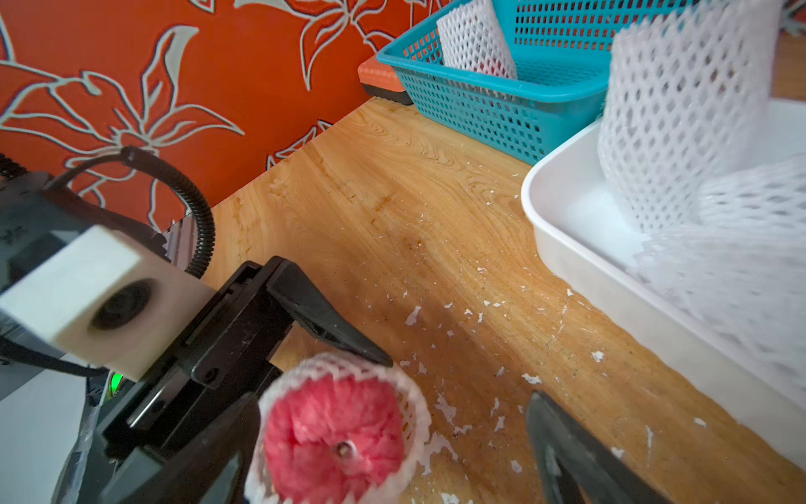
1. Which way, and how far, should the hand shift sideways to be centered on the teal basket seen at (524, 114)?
11.9 centimetres right or so.
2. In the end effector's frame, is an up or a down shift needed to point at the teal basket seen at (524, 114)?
The gripper should go up.
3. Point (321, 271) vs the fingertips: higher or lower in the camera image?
In the camera image, point (321, 271) appears higher than the fingertips.
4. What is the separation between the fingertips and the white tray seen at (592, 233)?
That's about 22.7 centimetres.
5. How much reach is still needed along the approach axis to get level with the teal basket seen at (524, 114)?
Looks like 22.3 centimetres.
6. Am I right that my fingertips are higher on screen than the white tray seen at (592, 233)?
No.
